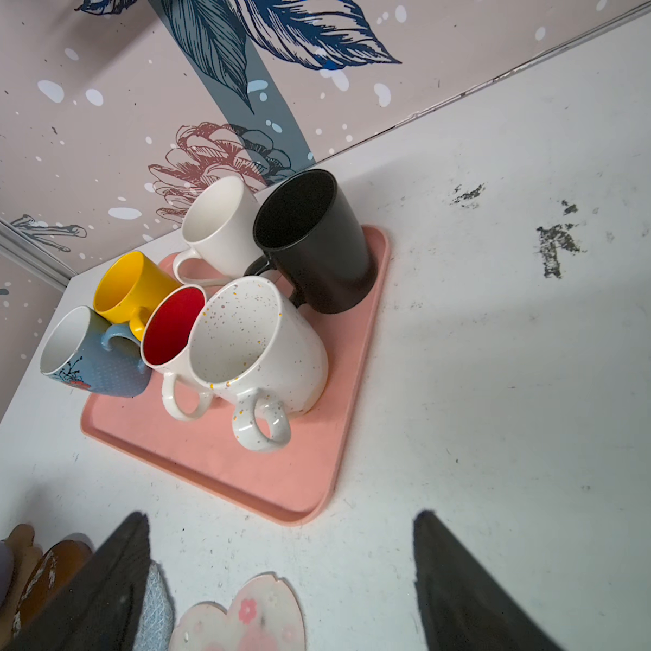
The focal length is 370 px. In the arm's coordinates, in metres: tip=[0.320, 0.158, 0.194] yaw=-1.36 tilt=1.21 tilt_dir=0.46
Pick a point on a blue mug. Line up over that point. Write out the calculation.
Blue mug: pixel (100, 367)
Spot straight below the gripper: (443, 583)
Offset right in the picture ≈ -0.292 m
Offset up in the picture ≈ 0.193 m
Picture right, in the arm's axes = (cos(yaw), sin(yaw)) = (cos(-1.36), sin(-1.36)) = (0.209, -0.978)
Picture up, in the arm's axes = (-sin(yaw), cos(yaw)) = (0.978, 0.209)
Move = offset right × picture right + offset up × picture up = -0.292 × (0.209, -0.978) + 0.193 × (0.978, 0.209) = (0.128, 0.326) m
Target = tip + move = (0.320, 0.158) + (0.128, 0.326) = (0.448, 0.484) m
Length of the move = √(0.128² + 0.326²) = 0.350 m
Lined up before moving (within 0.02 m)? 0.350 ≥ 0.02, so no
